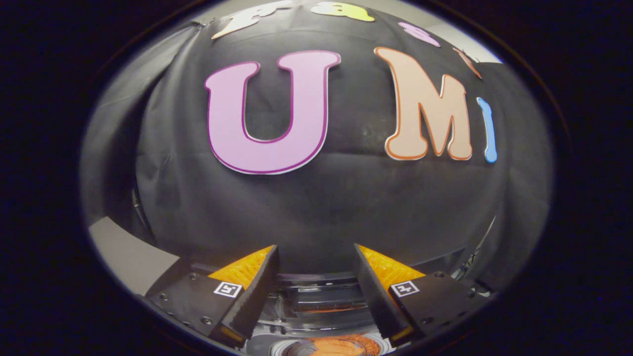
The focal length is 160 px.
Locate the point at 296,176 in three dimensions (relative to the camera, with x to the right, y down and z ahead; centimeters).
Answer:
(-4.6, -1.8, 30.5)

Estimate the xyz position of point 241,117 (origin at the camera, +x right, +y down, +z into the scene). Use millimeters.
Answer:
(-156, -151, 267)

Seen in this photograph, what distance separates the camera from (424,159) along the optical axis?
0.955ft

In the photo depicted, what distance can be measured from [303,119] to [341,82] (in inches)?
4.27

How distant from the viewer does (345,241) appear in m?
0.352

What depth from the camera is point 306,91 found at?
241mm

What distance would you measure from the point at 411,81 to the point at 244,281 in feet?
1.340

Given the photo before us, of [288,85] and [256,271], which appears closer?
[256,271]

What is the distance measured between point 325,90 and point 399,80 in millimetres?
148

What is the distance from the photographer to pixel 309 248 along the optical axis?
0.357 m

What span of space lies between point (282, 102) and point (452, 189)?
0.461m

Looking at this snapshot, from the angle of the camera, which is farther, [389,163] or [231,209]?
[231,209]

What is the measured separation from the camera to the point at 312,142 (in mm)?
275

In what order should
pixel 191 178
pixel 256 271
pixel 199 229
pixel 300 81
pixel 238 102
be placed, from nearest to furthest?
pixel 256 271
pixel 300 81
pixel 238 102
pixel 191 178
pixel 199 229

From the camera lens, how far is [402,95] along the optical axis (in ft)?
0.758

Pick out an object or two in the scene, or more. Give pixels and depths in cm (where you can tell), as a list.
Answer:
- black cloth wall (316, 207): 32.7 cm
- washing machine (321, 307)

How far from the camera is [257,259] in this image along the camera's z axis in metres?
0.113

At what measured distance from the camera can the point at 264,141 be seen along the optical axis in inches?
11.11
